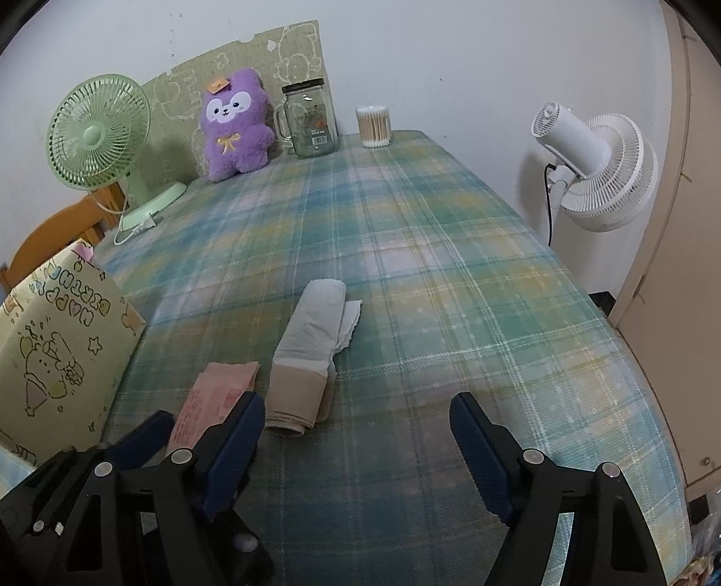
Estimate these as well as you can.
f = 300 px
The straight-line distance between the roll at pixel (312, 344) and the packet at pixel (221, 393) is 6 centimeters.
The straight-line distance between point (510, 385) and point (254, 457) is 13 centimeters.
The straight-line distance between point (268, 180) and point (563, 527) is 49 centimeters.
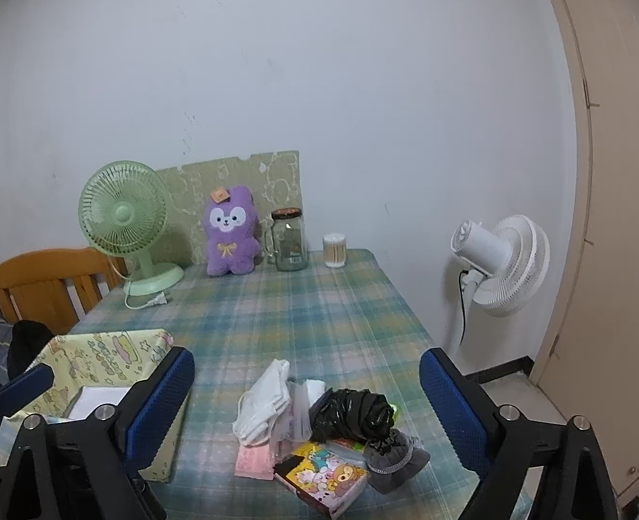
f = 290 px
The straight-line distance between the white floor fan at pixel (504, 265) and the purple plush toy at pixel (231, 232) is 69 centimeters.
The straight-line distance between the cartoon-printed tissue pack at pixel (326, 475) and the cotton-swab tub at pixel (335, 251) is 53 centimeters.
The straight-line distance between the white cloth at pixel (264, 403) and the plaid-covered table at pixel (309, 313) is 28 centimeters.
